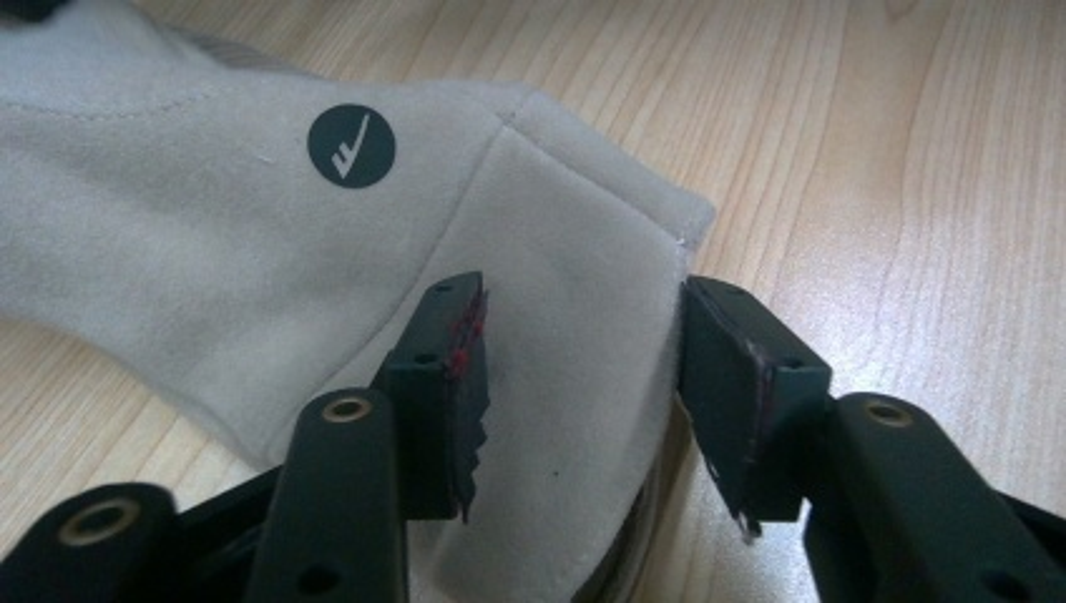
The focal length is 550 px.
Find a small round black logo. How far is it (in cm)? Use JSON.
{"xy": [350, 136], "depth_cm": 12.5}
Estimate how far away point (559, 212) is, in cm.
11.2
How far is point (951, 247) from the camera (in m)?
0.120
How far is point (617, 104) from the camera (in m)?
0.144
